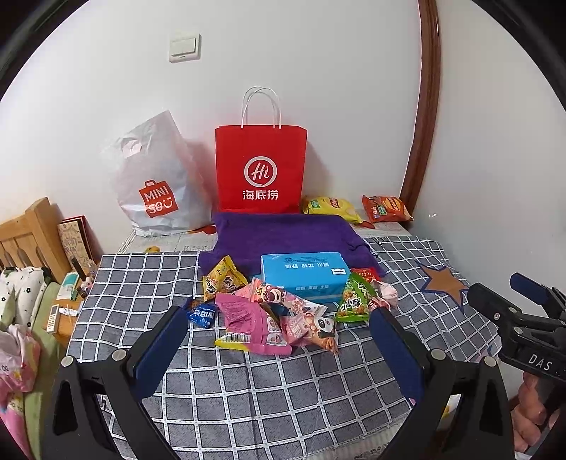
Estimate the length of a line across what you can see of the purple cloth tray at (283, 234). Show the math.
Real size ≈ 35.3 cm
Edges: (215, 244), (369, 245)
Size in the image = √((369 − 215)² + (245 − 244)²) = 154 px
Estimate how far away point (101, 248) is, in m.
0.68
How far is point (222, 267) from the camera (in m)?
0.36
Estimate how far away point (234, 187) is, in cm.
55.4
